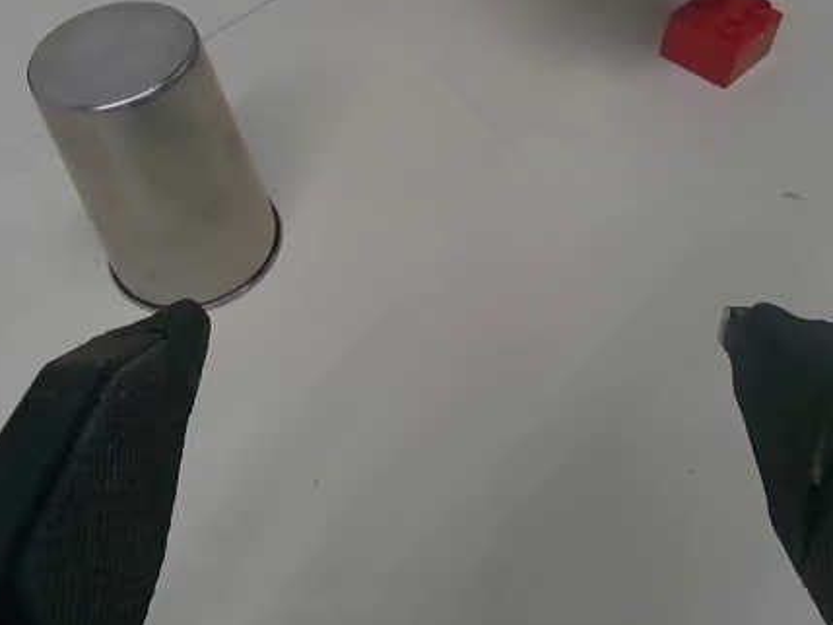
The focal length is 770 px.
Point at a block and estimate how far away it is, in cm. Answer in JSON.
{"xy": [721, 33], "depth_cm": 28.5}
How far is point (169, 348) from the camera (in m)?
0.09
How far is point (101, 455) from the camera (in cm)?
6.9
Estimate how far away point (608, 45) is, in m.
0.32
